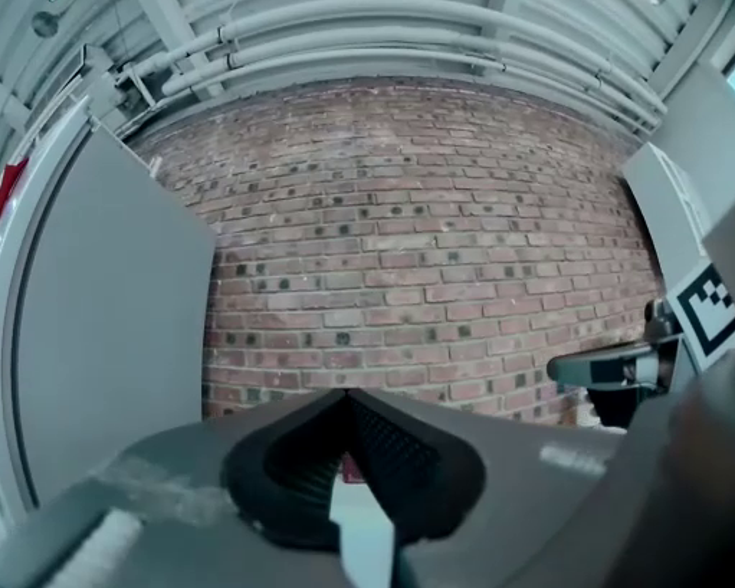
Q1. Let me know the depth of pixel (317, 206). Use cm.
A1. 71

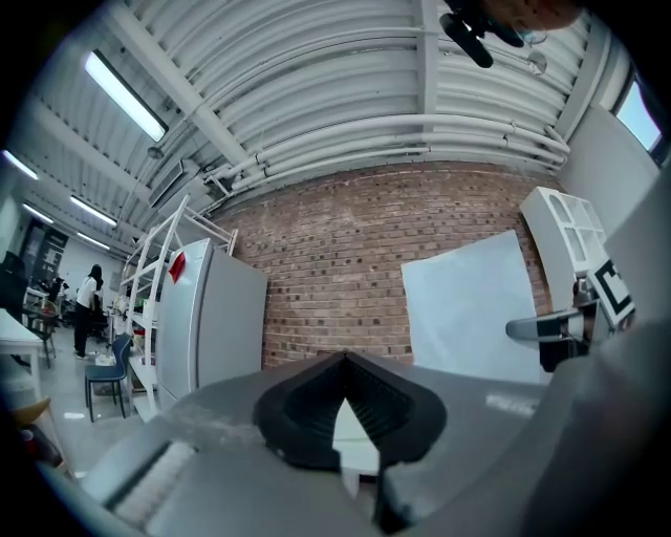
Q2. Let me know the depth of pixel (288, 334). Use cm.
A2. 104

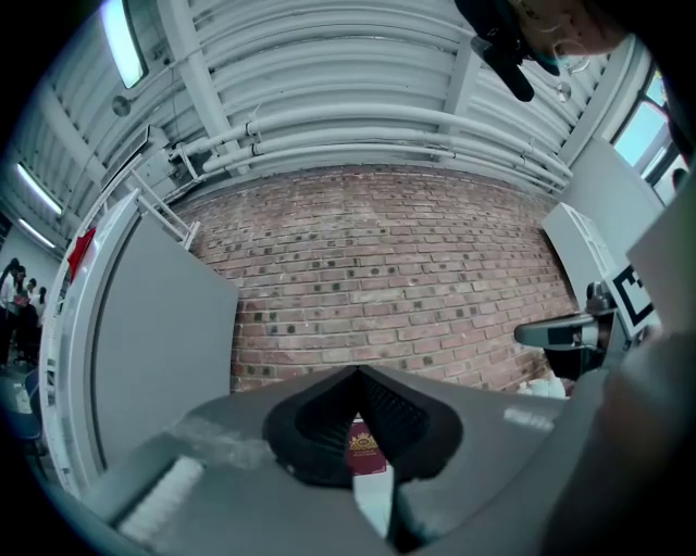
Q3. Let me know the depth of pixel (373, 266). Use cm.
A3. 75

